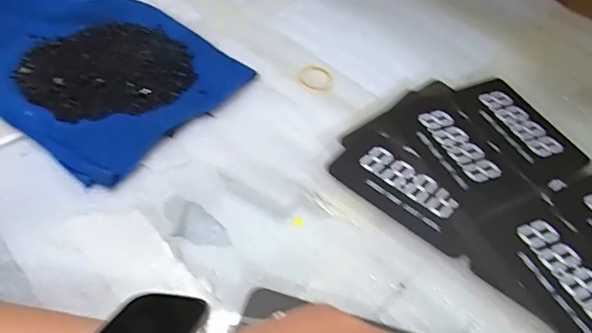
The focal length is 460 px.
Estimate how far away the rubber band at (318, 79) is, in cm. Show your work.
Edges: (298, 78), (333, 78)
Physical size ≈ 3.0 cm
Apparent size = 333 - 298 = 35 px
Distance = focal length · physical size / apparent size = 460 · 3.0 / 35 = 39.4 cm
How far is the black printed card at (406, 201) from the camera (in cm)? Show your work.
Edges: (335, 158), (467, 249)
Physical size ≈ 11.5 cm
Apparent size = √((467 - 335)² + (249 - 158)²) = 160 px
Distance = focal length · physical size / apparent size = 460 · 11.5 / 160 = 33.1 cm
